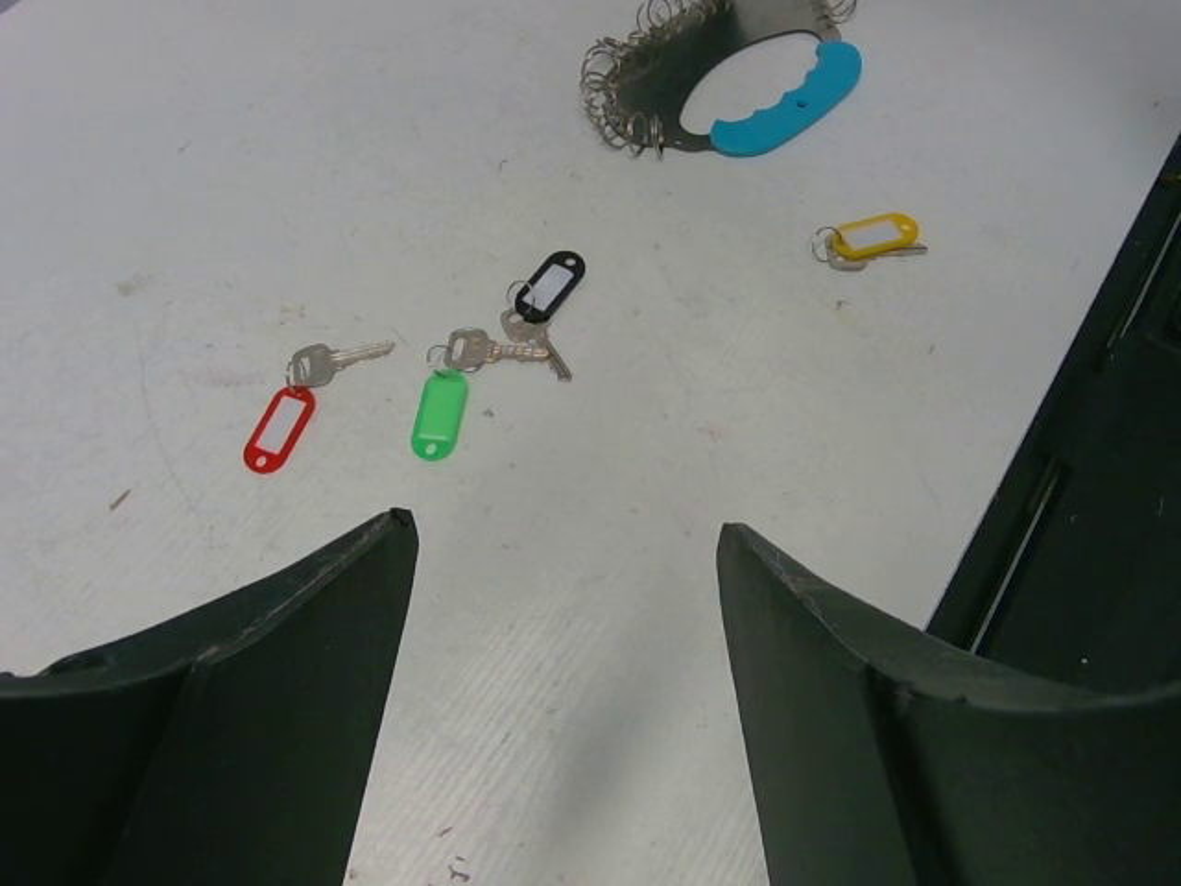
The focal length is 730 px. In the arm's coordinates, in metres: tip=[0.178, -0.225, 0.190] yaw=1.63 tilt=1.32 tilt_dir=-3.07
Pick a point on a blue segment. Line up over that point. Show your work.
Blue segment: pixel (831, 82)
Where the gripper would land: (594, 667)
Error right in the image ≈ 0.138 m
Error up in the image ≈ 0.339 m
Image right, in the arm's axes = (cos(yaw), sin(yaw)) = (cos(1.63), sin(1.63)) = (-0.059, 0.998)
Image up, in the arm's axes = (-sin(yaw), cos(yaw)) = (-0.998, -0.059)
Move = error right · image right + error up · image up = 0.138 · (-0.059, 0.998) + 0.339 · (-0.998, -0.059) = (-0.346, 0.118) m
Target = tip + move = (0.178, -0.225) + (-0.346, 0.118) = (-0.168, -0.107) m
Length of the move = √((-0.346)² + 0.118²) = 0.366 m
Lined up before the move (within 0.02 m)? 0.366 ≥ 0.02, so no
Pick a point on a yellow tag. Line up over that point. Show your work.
Yellow tag: pixel (858, 240)
Where the gripper would land: (594, 667)
Error right in the image ≈ 0.139 m
Error up in the image ≈ 0.221 m
Image right, in the arm's axes = (cos(yaw), sin(yaw)) = (cos(1.63), sin(1.63)) = (-0.059, 0.998)
Image up, in the arm's axes = (-sin(yaw), cos(yaw)) = (-0.998, -0.059)
Move = error right · image right + error up · image up = 0.139 · (-0.059, 0.998) + 0.221 · (-0.998, -0.059) = (-0.229, 0.126) m
Target = tip + move = (0.178, -0.225) + (-0.229, 0.126) = (-0.051, -0.099) m
Length of the move = √((-0.229)² + 0.126²) = 0.261 m
Lined up before the move (within 0.02 m)? 0.261 ≥ 0.02, so no
